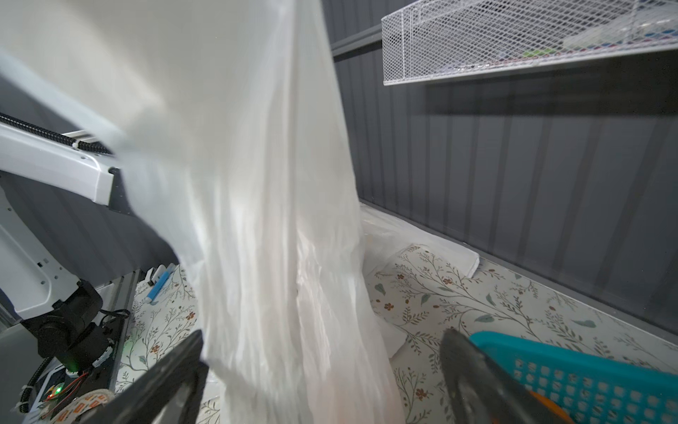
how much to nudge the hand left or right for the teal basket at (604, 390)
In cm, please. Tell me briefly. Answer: 25.6 centimetres to the right or so.
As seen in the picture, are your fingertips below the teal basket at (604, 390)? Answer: No.
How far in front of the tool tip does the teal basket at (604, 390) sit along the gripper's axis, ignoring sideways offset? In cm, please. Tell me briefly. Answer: 6.7 centimetres.
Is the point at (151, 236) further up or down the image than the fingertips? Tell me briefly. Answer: In the image, the point at (151, 236) appears further up.
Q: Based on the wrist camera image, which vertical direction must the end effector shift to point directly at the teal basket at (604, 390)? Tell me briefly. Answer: Head down to aim at the teal basket at (604, 390).
